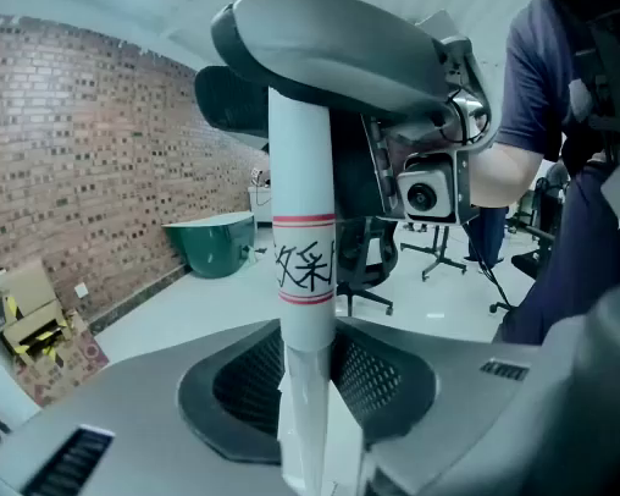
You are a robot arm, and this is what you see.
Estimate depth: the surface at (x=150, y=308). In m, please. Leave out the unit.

1.34

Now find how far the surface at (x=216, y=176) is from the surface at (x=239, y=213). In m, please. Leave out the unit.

0.67

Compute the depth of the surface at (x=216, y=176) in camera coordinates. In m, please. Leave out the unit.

2.23

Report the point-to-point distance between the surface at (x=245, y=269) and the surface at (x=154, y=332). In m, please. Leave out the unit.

1.14

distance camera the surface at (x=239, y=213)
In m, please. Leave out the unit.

2.69

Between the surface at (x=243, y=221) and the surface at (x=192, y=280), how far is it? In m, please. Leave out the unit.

0.88

